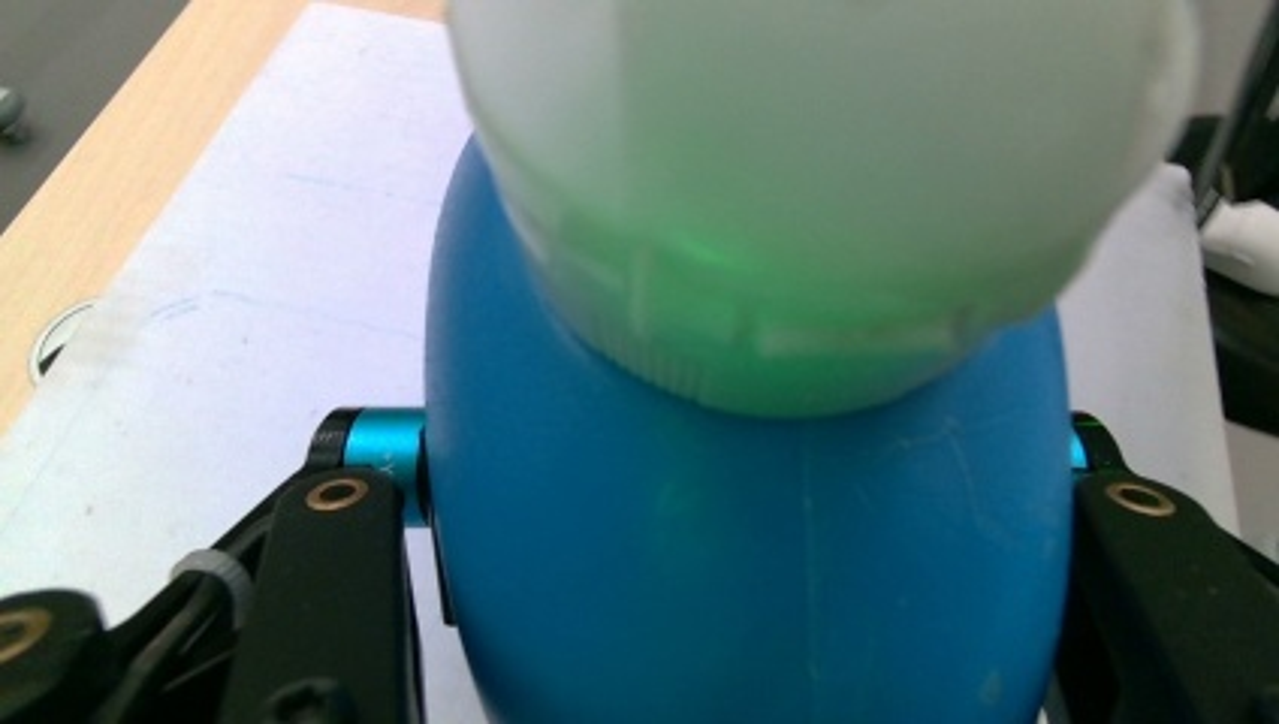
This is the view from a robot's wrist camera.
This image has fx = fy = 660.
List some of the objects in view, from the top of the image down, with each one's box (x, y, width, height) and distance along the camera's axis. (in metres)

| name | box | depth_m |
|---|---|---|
| white paper sheet | [0, 3, 483, 721] | 0.305 |
| white paper sheet | [1059, 166, 181, 368] | 0.300 |

